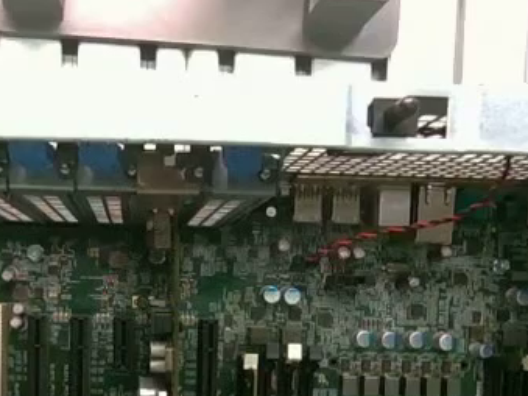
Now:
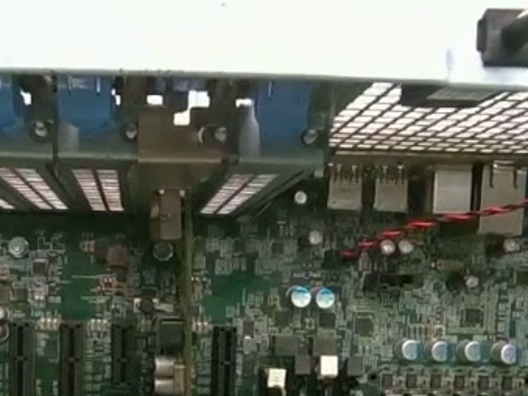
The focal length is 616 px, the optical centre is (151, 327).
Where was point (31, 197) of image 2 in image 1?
[50, 213]
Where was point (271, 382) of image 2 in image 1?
[246, 365]
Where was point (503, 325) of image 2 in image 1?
[443, 318]
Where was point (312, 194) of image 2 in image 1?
[281, 208]
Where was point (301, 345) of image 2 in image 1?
[272, 335]
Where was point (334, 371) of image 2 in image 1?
[298, 357]
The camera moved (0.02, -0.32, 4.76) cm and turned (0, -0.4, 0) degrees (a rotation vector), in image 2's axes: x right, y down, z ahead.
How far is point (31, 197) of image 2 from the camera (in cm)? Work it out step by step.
In image 1: (50, 213)
Lens distortion: small
Corrected for the turn = (50, 213) rotated by (0, 0.4, 0) degrees = (54, 213)
Parallax in x = 54 - 31 = 23 px
Pixels from centre = 54 - 151 = -97 px
Depth = (focal length × move right - pixels from centre × move ahead) / parallax = (616 × 0.02 - (-97) × 4.76) / 23 = (12.32 - (-461.72)) / 23 = 474.04 / 23 = 20.6 cm
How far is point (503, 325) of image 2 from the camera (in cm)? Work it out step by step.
In image 1: (443, 318)
Lens distortion: small
Corrected for the turn = (443, 318) rotated by (0, 0.4, 0) degrees = (448, 318)
Parallax in x = 448 - 503 = -55 px
Pixels from centre = 448 - 151 = 297 px
Depth = (focal length × move right - pixels from centre × move ahead) / parallax = (616 × 0.02 - 297 × 4.76) / (-55) = (12.32 - 1413.72) / (-55) = -1401.4 / (-55) = 25.5 cm
